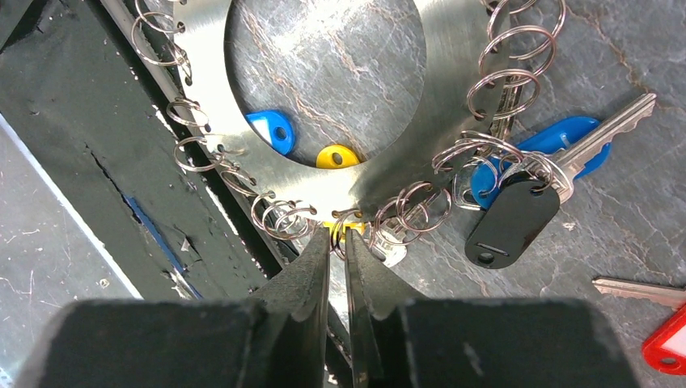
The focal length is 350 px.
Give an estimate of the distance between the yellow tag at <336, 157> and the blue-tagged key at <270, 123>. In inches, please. 1.3
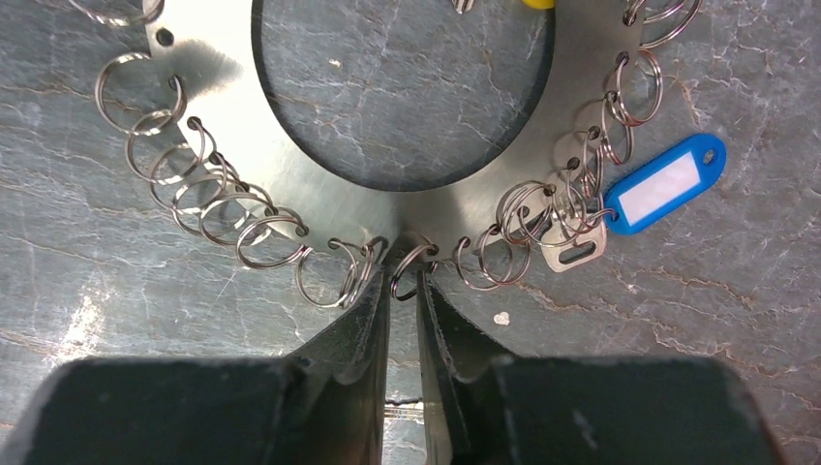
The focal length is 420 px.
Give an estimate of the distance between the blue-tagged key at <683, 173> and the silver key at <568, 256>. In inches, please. 1.9
